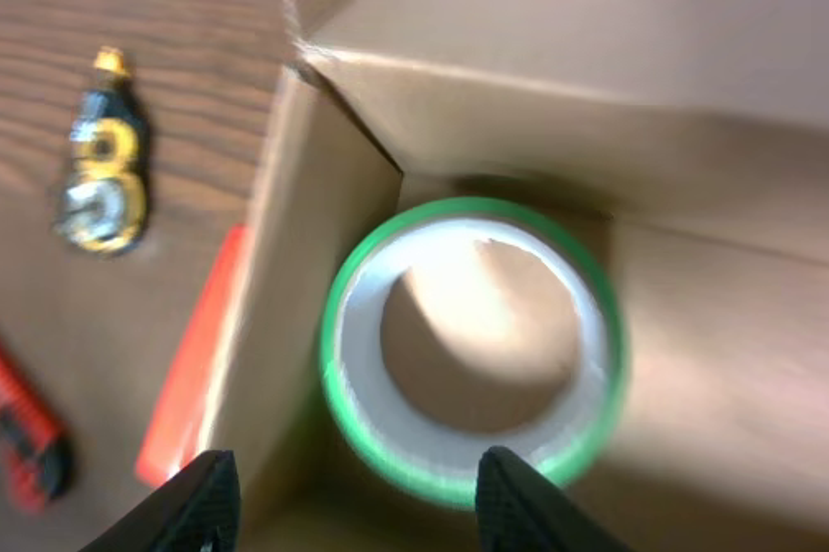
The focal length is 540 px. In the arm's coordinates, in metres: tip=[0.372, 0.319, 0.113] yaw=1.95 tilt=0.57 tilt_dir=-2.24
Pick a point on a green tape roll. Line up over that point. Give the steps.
Green tape roll: at (416, 452)
Going straight down, the gripper lands at: (449, 401)
Gap right in the image ≈ -0.004 m
Gap up in the image ≈ -0.010 m
Image right, in the arm's axes = (cos(yaw), sin(yaw)) = (cos(1.95), sin(1.95)) = (-0.370, 0.929)
Image up, in the arm's axes = (-sin(yaw), cos(yaw)) = (-0.929, -0.370)
Move = gap right × image right + gap up × image up = -0.004 × (-0.370, 0.929) + (-0.010) × (-0.929, -0.370) = (0.011, 0.000) m
Target = tip + move = (0.372, 0.319) + (0.011, 0.000) = (0.383, 0.319) m
Distance to move = √(0.011² + 0.000²) = 0.011 m
Lined up before moving (within 0.02 m)? 0.011 < 0.02, so yes
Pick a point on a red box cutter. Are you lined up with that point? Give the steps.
Red box cutter: at (7, 408)
Going straight down, the gripper lands at: (449, 401)
Gap right in the image ≈ -0.215 m
Gap up in the image ≈ -0.013 m
Image right, in the arm's axes = (cos(yaw), sin(yaw)) = (cos(1.95), sin(1.95)) = (-0.370, 0.929)
Image up, in the arm's axes = (-sin(yaw), cos(yaw)) = (-0.929, -0.370)
Move = gap right × image right + gap up × image up = -0.215 × (-0.370, 0.929) + (-0.013) × (-0.929, -0.370) = (0.092, -0.195) m
Target = tip + move = (0.372, 0.319) + (0.092, -0.195) = (0.464, 0.124) m
Distance to move = √(0.092² + (-0.195)²) = 0.216 m
Lined up (within 0.02 m)? 0.216 ≥ 0.02, so no
